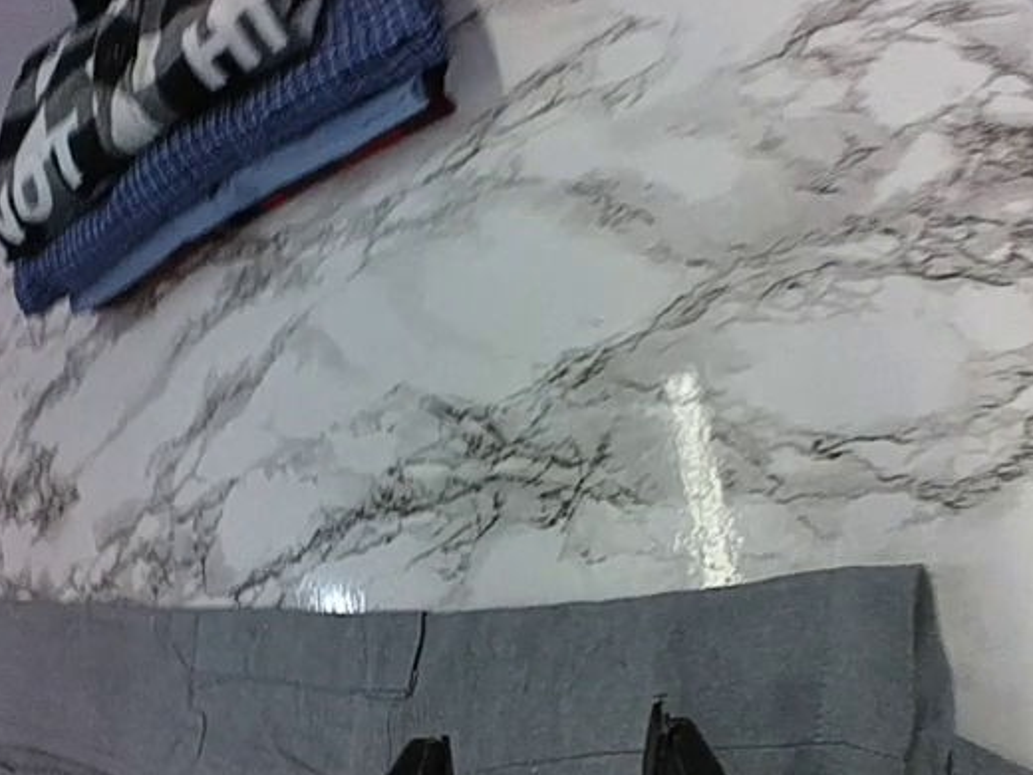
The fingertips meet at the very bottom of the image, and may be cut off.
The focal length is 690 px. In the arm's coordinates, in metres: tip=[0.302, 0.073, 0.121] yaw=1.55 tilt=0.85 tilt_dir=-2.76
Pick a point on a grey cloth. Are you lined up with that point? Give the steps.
Grey cloth: pixel (157, 754)
Where the gripper would land, going straight down: (675, 696)
Offset right in the image ≈ -0.243 m
Offset up in the image ≈ -0.047 m
Image right, in the arm's axes = (cos(yaw), sin(yaw)) = (cos(1.55), sin(1.55)) = (0.021, 1.000)
Image up, in the arm's axes = (-sin(yaw), cos(yaw)) = (-1.000, 0.021)
Move = offset right × image right + offset up × image up = -0.243 × (0.021, 1.000) + (-0.047) × (-1.000, 0.021) = (0.042, -0.244) m
New position = tip + move = (0.302, 0.073) + (0.042, -0.244) = (0.344, -0.171) m
Length of the move = √(0.042² + (-0.244)²) = 0.248 m
Lined up (within 0.02 m)? 0.248 ≥ 0.02, so no
